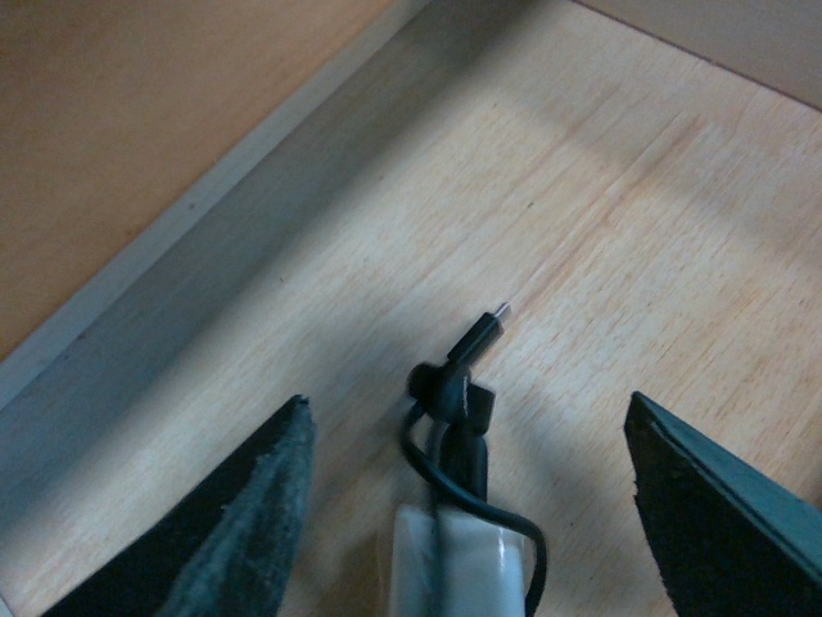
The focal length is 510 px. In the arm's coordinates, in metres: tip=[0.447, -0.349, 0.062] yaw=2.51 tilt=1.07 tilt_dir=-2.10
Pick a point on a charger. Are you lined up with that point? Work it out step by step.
Charger: pixel (450, 564)
Spot straight below the gripper: (473, 489)
Gap right in the image ≈ -0.005 m
Gap up in the image ≈ -0.021 m
Image right, in the arm's axes = (cos(yaw), sin(yaw)) = (cos(2.51), sin(2.51)) = (-0.807, 0.590)
Image up, in the arm's axes = (-sin(yaw), cos(yaw)) = (-0.590, -0.807)
Move = gap right × image right + gap up × image up = -0.005 × (-0.807, 0.590) + (-0.021) × (-0.590, -0.807) = (0.016, 0.014) m
Goal = tip + move = (0.447, -0.349) + (0.016, 0.014) = (0.463, -0.335) m
Distance to move = √(0.016² + 0.014²) = 0.021 m
Lined up (within 0.02 m)? 0.021 ≥ 0.02, so no
